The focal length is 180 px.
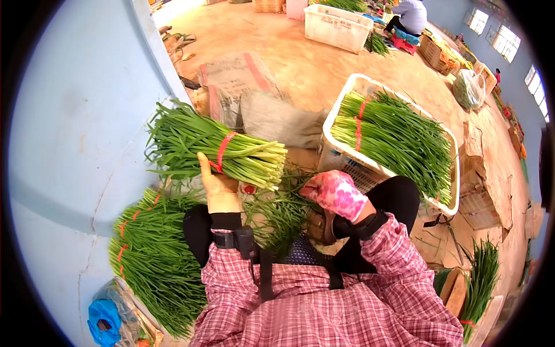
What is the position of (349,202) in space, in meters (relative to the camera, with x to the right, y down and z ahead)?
(0.121, 0.062, 0.299)

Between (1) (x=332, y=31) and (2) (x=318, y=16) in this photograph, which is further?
(1) (x=332, y=31)

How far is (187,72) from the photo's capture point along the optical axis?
124.9cm

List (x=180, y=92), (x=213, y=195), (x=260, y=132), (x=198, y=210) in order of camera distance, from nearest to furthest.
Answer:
(x=213, y=195), (x=198, y=210), (x=180, y=92), (x=260, y=132)

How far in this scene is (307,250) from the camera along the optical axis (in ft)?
1.823

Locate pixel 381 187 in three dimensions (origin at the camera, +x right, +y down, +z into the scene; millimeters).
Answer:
(271, 54, 434)

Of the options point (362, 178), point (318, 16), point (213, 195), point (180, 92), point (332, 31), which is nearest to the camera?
point (213, 195)

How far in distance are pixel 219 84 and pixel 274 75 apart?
0.403m

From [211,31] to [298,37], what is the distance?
1062mm

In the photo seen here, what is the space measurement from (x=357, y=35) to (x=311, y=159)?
54.06 inches

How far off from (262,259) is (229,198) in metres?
0.172

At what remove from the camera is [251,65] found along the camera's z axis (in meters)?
1.226

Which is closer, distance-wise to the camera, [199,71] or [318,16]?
[199,71]

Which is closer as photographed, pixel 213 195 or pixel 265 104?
pixel 213 195

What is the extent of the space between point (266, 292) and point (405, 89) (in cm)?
179.1

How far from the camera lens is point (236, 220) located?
0.377m

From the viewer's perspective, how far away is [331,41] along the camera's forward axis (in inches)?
57.47

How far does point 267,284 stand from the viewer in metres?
0.334

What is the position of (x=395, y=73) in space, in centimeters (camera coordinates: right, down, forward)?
(115.0, -95.6, 136.4)

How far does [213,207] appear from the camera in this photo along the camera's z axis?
350mm

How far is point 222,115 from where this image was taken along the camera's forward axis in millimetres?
938

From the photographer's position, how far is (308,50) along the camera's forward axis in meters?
1.401

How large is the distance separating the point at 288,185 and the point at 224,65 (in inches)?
41.07
